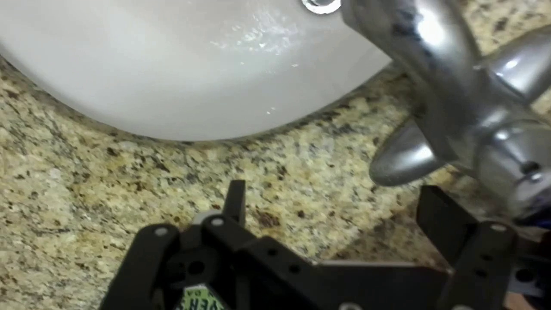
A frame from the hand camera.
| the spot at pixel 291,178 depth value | 27 centimetres |
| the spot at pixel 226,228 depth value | 11 centimetres |
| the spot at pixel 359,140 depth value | 25 centimetres |
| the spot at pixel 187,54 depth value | 23 centimetres |
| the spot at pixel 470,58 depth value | 15 centimetres |
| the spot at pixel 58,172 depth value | 26 centimetres |
